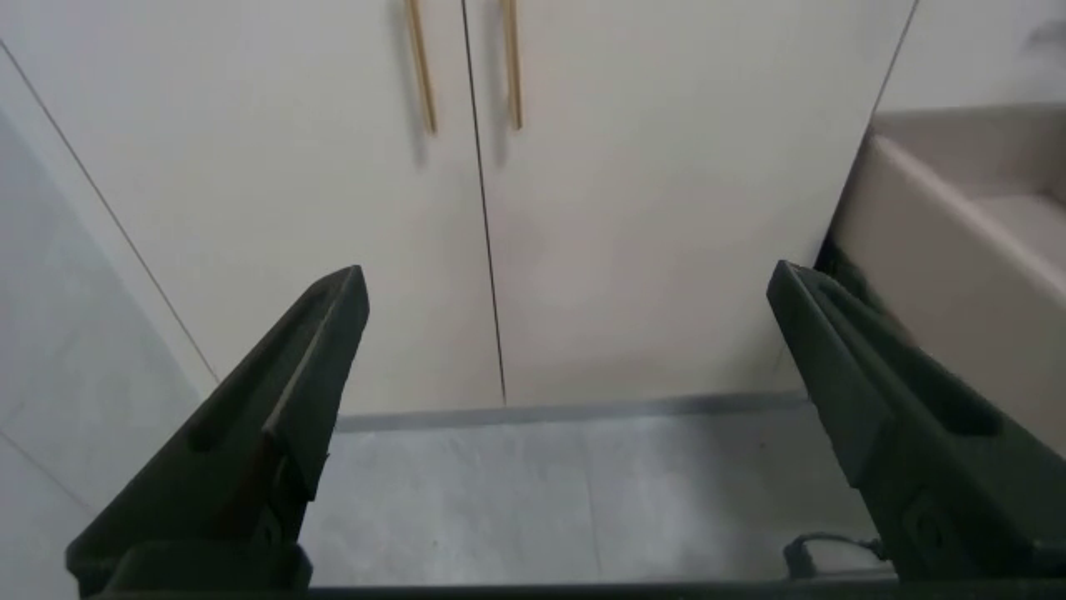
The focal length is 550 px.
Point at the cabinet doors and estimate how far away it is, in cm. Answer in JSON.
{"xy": [668, 199], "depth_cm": 60.9}
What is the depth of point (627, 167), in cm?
58.1
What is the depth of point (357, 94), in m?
0.511
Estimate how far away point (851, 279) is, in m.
0.634
